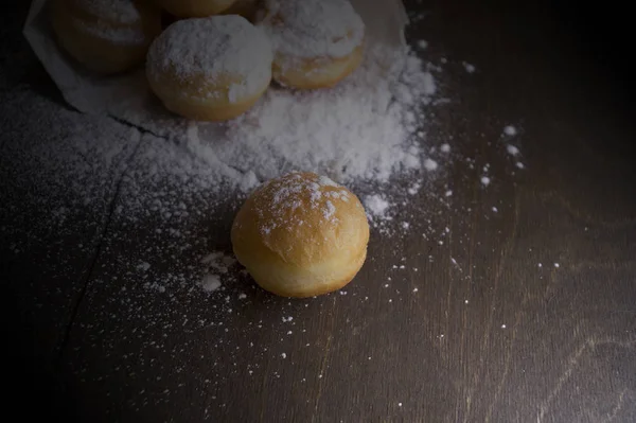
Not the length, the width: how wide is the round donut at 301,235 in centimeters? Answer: 6.5 cm.
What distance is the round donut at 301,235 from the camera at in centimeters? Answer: 41.9 cm.
